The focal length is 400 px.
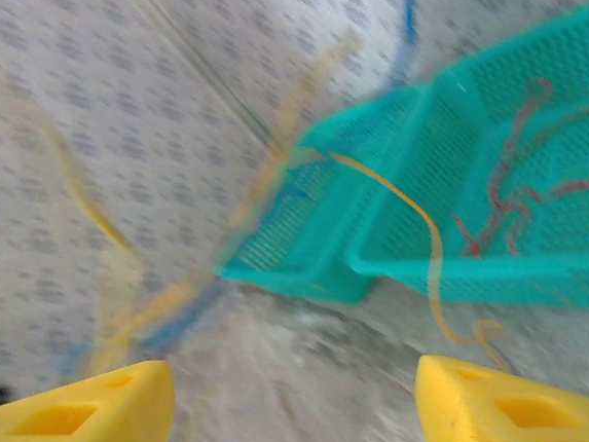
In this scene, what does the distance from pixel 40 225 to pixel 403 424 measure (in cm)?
63.5

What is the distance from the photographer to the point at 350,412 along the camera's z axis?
15.86 inches

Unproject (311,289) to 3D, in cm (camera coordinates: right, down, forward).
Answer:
(2.1, 8.4, 49.0)

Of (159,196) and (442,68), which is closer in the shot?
(442,68)

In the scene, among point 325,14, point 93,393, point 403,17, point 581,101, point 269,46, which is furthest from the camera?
point 269,46

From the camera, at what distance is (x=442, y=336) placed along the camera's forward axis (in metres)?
0.39

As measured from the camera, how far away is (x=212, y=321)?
0.71m

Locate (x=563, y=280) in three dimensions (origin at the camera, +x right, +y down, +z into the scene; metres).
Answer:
(0.193, 0.042, 0.286)

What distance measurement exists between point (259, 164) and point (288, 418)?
2.008ft

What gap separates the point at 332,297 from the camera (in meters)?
0.50

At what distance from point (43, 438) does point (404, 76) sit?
673 millimetres

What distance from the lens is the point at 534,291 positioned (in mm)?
322

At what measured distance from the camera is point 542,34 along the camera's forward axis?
462 millimetres

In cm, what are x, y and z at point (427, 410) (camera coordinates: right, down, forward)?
(2.9, 4.2, 8.8)

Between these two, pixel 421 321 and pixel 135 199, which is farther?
pixel 135 199

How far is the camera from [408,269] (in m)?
0.33

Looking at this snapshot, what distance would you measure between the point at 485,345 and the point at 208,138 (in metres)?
0.69

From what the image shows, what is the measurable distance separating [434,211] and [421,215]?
0.95 inches

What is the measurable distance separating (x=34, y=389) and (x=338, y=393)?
0.53 metres

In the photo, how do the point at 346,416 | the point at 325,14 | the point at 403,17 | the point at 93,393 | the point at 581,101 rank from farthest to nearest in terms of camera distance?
the point at 325,14 > the point at 403,17 > the point at 581,101 > the point at 346,416 > the point at 93,393

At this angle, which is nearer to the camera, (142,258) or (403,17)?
(403,17)

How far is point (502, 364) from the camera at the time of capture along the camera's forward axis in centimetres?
33.9

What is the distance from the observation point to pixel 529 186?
44.6 centimetres
